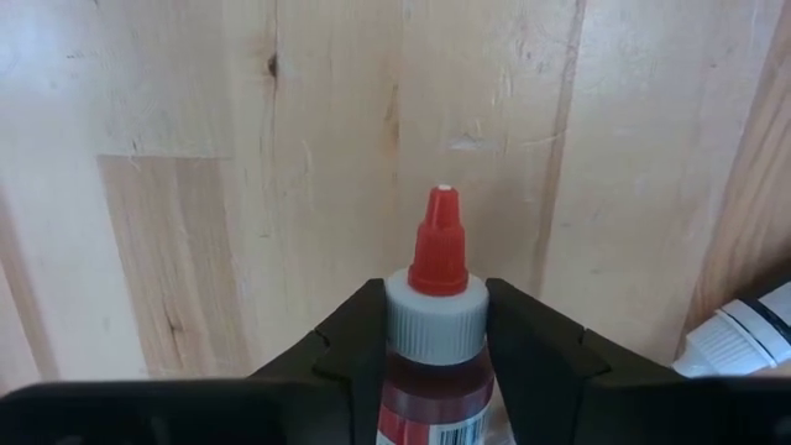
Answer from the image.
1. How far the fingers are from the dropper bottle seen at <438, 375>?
2.2 centimetres.
